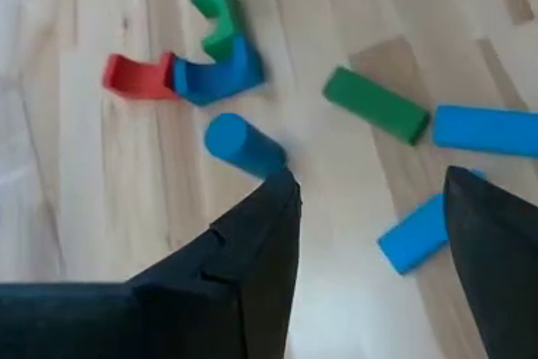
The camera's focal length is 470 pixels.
- how far forward must the claw go to be level with the blue bars
Give it in cm.
= 16.9
- Right or left: which way to slide the gripper toward the green bar?
= right
- After a 14 cm push forward along its pointing axis, is the end effector still shy of the green bar? Reply YES or NO.
= YES
- What lateral offset separates the blue bars from the gripper's fingertips in cm?
= right: 9.3
